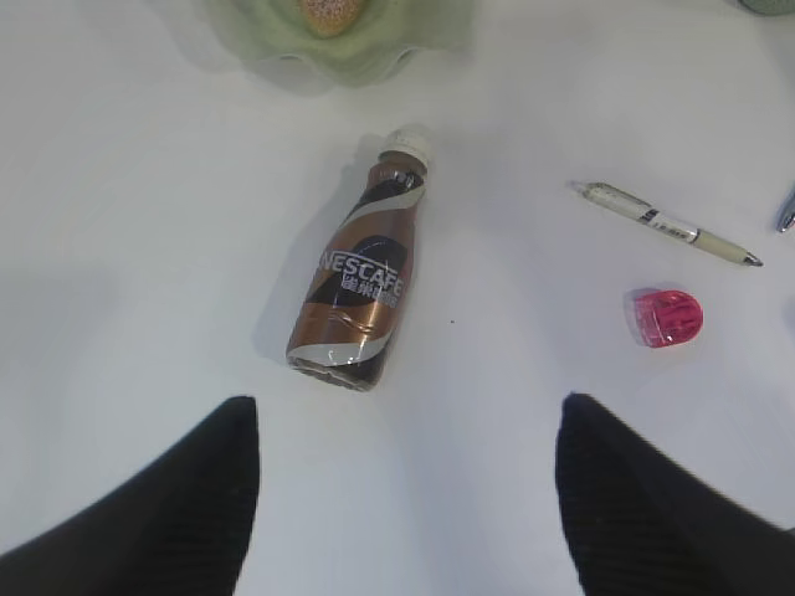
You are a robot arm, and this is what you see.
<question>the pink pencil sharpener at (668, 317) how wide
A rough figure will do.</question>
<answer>0.04m or so.</answer>
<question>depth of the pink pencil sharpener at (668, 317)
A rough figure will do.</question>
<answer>Maybe 0.42m.</answer>
